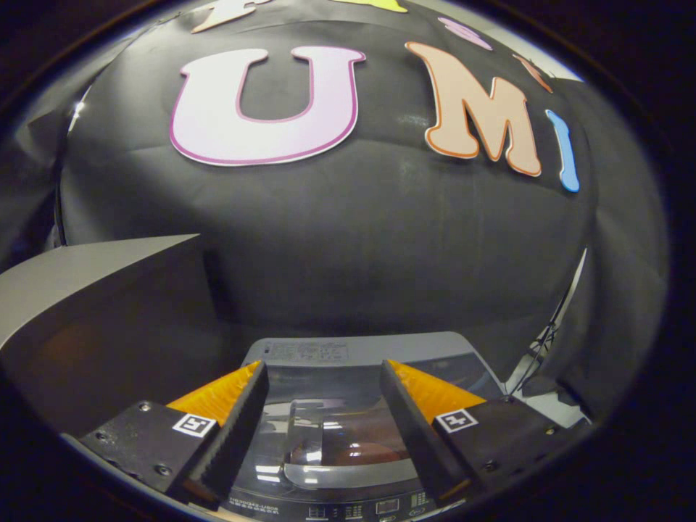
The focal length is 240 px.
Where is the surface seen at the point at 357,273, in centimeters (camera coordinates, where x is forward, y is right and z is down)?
(33.2, 1.4, 2.0)

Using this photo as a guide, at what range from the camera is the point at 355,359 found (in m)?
0.315

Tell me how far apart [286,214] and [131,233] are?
0.785 ft

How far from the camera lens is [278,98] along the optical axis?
240 mm

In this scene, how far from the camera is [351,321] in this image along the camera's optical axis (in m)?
0.362

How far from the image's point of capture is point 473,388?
0.251m

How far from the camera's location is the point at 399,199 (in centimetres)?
31.0

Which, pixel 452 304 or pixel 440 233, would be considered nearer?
pixel 440 233

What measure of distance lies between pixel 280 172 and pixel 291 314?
0.229m

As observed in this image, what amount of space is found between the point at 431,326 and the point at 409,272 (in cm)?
13.9

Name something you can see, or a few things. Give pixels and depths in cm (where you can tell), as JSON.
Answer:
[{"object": "control strip", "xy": [358, 511]}, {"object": "grey box", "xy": [98, 312]}, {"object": "black cloth wall", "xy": [365, 238], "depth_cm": 31.5}, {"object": "washing machine lid", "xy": [329, 443]}]

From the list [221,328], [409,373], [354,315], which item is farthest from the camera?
[354,315]

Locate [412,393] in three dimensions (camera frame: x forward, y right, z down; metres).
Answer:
(0.098, 0.034, 0.075)

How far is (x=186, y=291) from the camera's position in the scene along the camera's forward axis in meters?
0.204

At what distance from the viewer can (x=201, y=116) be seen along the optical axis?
0.215 m

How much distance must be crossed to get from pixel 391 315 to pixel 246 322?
0.753 feet

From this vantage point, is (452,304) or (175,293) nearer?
(175,293)

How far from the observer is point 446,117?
0.273 metres
